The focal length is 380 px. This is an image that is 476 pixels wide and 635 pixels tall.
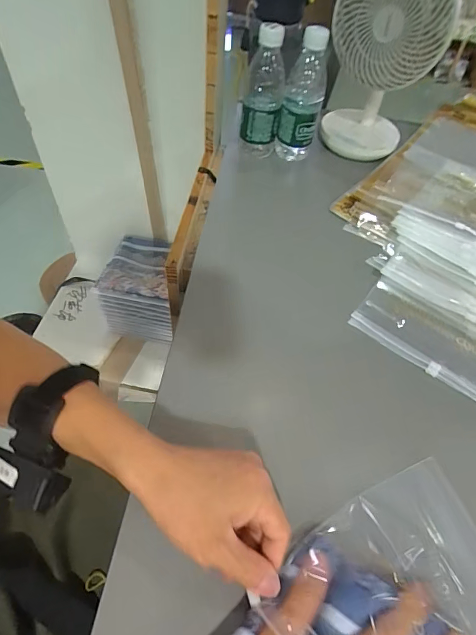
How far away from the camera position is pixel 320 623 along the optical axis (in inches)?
10.41

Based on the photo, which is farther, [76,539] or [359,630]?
[76,539]

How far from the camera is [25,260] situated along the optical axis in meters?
1.508

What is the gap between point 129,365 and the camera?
84.6cm

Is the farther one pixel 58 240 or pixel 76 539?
pixel 58 240

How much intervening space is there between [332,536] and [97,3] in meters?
0.526

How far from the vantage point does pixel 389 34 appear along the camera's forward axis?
517 millimetres

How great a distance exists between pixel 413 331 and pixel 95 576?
1.408 ft

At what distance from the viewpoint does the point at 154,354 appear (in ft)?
2.770

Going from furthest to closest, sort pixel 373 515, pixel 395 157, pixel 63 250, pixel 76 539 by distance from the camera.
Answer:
pixel 63 250
pixel 395 157
pixel 76 539
pixel 373 515

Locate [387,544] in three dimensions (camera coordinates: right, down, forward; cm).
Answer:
(12.1, 18.4, 30.7)

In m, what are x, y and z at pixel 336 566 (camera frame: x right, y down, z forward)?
(0.075, 0.189, 0.289)

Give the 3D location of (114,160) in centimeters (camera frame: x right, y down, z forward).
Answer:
(-24.0, -30.6, 73.7)

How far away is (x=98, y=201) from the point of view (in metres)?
0.830

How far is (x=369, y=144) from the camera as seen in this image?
63.3 centimetres

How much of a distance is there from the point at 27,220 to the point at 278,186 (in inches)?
49.90

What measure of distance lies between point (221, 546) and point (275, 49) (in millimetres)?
590

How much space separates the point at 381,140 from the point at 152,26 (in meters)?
0.411

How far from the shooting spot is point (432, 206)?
1.855 ft

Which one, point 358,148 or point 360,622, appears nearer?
point 360,622

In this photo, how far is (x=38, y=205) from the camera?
156.2 centimetres

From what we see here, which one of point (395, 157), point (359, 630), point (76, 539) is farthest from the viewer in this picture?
point (395, 157)

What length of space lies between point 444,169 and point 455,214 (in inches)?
4.54
